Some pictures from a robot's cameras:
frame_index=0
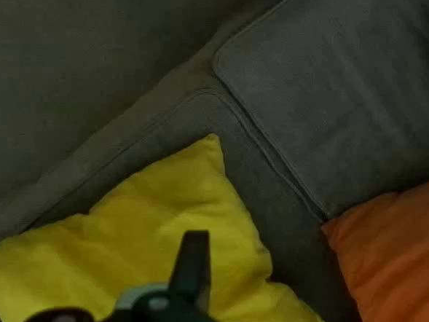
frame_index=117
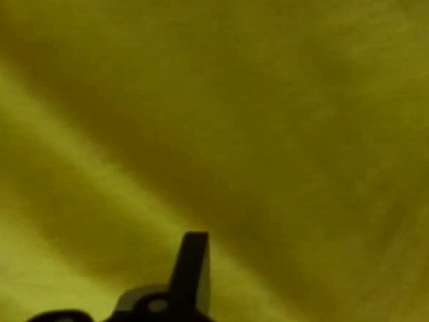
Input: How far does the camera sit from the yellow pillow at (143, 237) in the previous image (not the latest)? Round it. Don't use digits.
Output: thirty-two inches
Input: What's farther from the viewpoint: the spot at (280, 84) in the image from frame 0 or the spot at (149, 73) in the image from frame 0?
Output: the spot at (149, 73) in the image from frame 0
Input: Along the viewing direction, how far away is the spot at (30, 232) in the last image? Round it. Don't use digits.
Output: ten inches
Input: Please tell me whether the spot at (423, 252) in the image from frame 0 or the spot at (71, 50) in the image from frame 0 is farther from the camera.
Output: the spot at (71, 50) in the image from frame 0
